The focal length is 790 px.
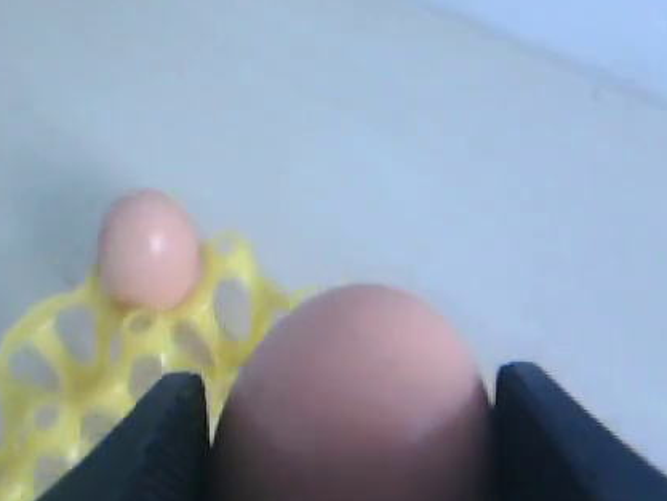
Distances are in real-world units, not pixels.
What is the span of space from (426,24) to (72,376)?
30.2 cm

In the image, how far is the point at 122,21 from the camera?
1.652 ft

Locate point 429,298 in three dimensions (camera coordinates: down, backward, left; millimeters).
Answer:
(23, -374, -45)

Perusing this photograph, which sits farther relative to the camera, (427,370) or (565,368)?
(565,368)

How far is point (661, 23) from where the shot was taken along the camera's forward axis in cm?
40.4

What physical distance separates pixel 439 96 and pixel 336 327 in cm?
36.1

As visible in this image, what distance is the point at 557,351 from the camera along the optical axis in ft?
1.16

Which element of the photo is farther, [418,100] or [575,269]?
[418,100]

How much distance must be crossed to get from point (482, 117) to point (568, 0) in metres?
0.08

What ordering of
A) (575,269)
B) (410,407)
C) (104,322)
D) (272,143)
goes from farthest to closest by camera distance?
(272,143)
(575,269)
(104,322)
(410,407)

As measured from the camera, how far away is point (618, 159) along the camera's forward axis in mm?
417

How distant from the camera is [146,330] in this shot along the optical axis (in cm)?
32.0

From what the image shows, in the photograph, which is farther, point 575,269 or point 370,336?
point 575,269

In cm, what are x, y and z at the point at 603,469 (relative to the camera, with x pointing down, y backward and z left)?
(2.4, -8.7, -2.9)

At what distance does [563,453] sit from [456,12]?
0.43 m

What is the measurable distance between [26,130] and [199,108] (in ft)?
0.32

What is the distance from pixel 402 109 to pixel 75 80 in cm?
19.8

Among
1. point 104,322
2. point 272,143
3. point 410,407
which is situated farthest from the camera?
point 272,143

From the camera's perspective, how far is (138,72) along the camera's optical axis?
1.559ft

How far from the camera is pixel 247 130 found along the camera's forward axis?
1.455 ft

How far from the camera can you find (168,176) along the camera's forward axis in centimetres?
42.6

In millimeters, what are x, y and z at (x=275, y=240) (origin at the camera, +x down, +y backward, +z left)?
(-5, -398, 29)

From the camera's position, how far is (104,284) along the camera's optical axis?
0.33m
